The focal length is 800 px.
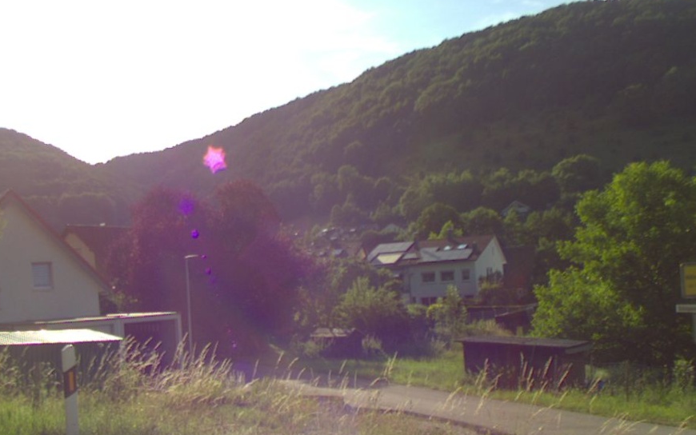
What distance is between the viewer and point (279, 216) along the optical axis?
46.1 metres

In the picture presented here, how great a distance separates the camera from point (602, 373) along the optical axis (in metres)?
30.4

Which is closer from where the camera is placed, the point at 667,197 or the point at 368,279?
the point at 667,197

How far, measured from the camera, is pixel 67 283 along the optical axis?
122 feet

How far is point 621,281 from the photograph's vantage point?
106 ft

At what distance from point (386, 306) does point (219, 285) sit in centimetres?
1549

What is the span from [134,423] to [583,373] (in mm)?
20988

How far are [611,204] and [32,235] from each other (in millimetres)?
26226

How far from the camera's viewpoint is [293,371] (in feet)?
109

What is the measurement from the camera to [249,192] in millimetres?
44898

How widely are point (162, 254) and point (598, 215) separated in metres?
22.6

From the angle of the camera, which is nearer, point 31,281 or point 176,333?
point 176,333

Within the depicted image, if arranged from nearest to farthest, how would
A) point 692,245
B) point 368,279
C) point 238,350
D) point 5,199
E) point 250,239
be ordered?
point 692,245
point 5,199
point 238,350
point 250,239
point 368,279

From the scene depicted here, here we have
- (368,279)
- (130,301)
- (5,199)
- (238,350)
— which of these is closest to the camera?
(5,199)

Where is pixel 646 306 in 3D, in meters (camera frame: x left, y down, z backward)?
(-11.13, 3.39, -32.39)

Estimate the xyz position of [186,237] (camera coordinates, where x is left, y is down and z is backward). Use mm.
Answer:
(8769, 979, -42641)

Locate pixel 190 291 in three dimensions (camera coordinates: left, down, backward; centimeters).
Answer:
(832, 374, -4131)

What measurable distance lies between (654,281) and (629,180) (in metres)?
4.20

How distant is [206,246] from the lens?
43181mm

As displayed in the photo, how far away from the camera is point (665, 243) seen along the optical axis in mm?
32514

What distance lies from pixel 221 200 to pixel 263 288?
6.63 metres

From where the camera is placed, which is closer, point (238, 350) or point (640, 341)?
point (640, 341)

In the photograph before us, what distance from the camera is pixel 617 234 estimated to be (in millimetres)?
36403
